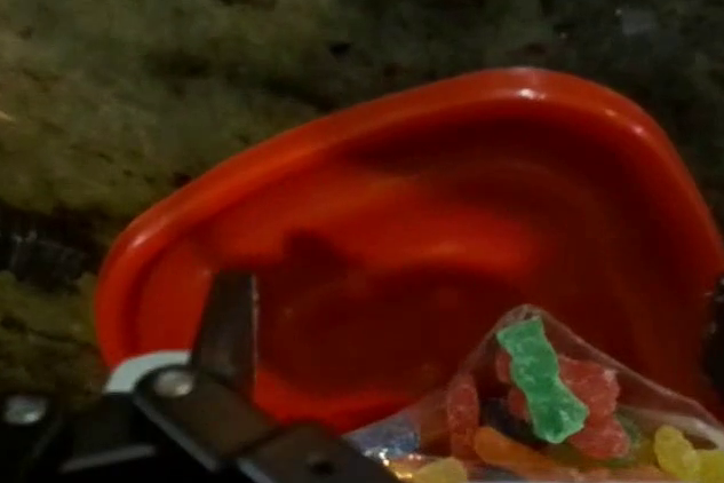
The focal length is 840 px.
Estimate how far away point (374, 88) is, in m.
0.191
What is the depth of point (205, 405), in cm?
11.1
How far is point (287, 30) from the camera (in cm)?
18.5
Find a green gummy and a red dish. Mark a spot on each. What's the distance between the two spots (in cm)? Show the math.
Green gummy: pixel (557, 409), depth ≈ 19.5 cm
Red dish: pixel (486, 191), depth ≈ 19.3 cm
Gap in the image plane ≈ 5.3 cm
Depth gap = 19.5 - 19.3 = 0.2 cm
Straight-line distance = √(gap in the image plane² + depth gap²) = √(5.3² + 0.2²) = 5.3 cm
